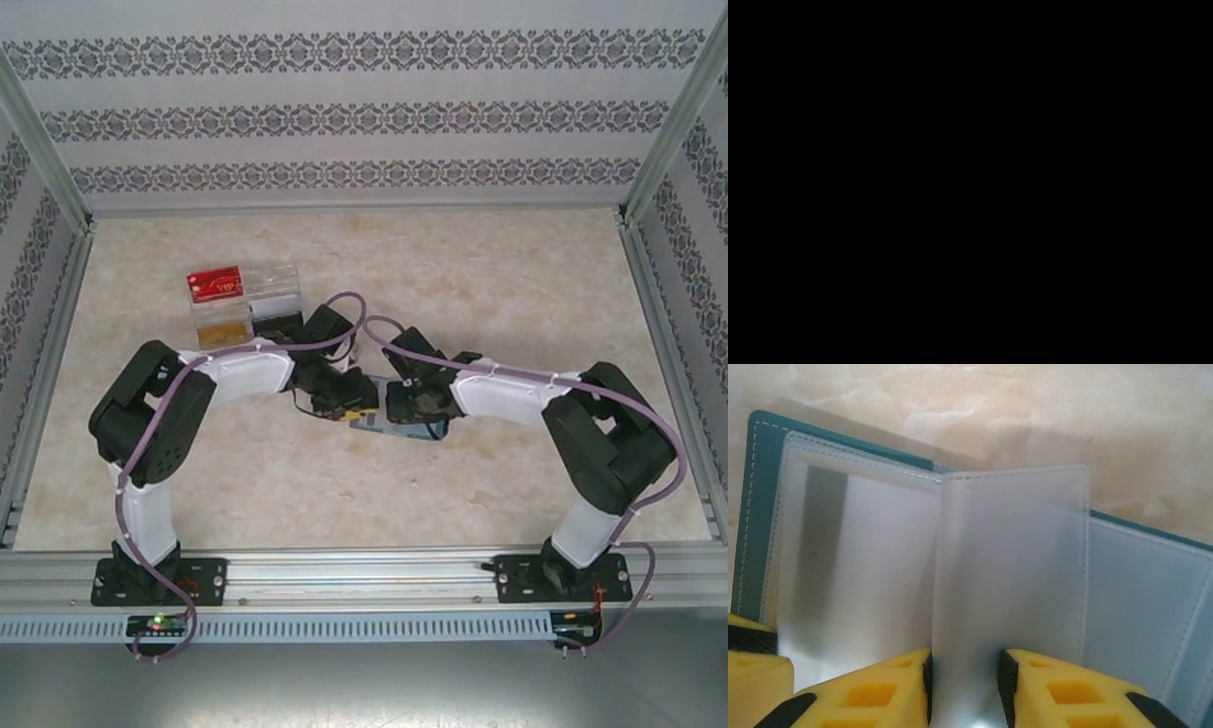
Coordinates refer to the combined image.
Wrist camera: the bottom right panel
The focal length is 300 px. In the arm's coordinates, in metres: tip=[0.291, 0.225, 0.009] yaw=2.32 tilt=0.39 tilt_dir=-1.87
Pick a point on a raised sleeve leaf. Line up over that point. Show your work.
Raised sleeve leaf: pixel (1012, 561)
Where the gripper would land: (972, 662)
Offset right in the picture ≈ 0.012 m
Offset up in the picture ≈ 0.034 m
Picture right, in the arm's axes = (cos(yaw), sin(yaw)) = (cos(2.32), sin(2.32)) = (-0.681, 0.732)
Picture up, in the arm's axes = (-sin(yaw), cos(yaw)) = (-0.732, -0.681)
Move = offset right × picture right + offset up × picture up = 0.012 × (-0.681, 0.732) + 0.034 × (-0.732, -0.681) = (-0.033, -0.014) m
Target = tip + move = (0.291, 0.225) + (-0.033, -0.014) = (0.258, 0.211) m
Length of the move = √((-0.033)² + (-0.014)²) = 0.036 m
Lined up already (within 0.02 m)? 0.036 ≥ 0.02, so no
